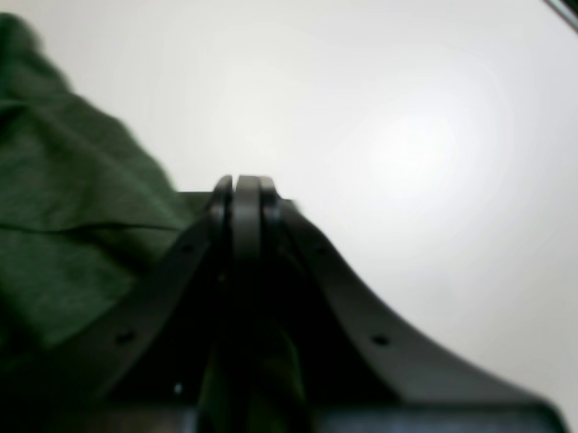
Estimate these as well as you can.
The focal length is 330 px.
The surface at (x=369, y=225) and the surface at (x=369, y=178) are 1.1 inches apart.
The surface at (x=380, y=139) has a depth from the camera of 7.8 inches.
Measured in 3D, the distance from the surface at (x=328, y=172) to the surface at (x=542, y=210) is 4.5 inches.
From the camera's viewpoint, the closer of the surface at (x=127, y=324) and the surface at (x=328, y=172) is the surface at (x=127, y=324).
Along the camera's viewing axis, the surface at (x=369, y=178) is 7.5 inches out.
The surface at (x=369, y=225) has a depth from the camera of 7.1 inches.
